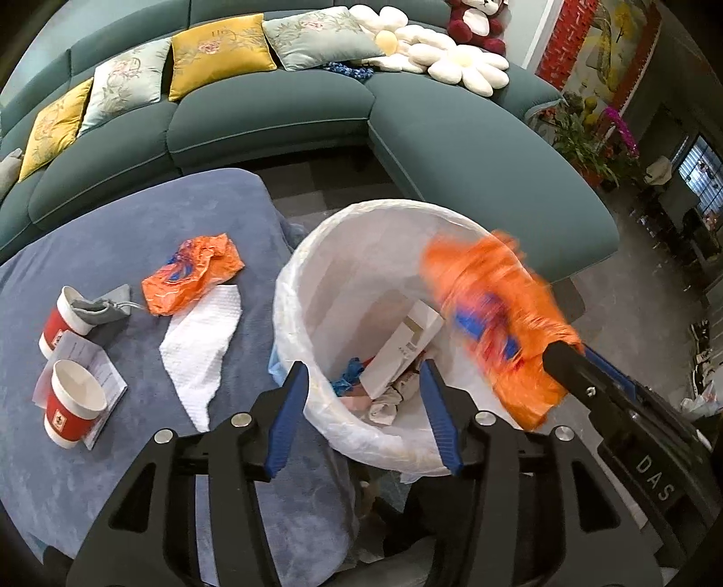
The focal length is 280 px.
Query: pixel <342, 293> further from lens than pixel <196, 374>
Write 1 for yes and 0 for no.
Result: 1
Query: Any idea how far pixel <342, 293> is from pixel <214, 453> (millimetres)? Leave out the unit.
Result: 290
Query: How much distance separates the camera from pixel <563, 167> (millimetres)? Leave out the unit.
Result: 736
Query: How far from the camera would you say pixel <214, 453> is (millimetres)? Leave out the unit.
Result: 60
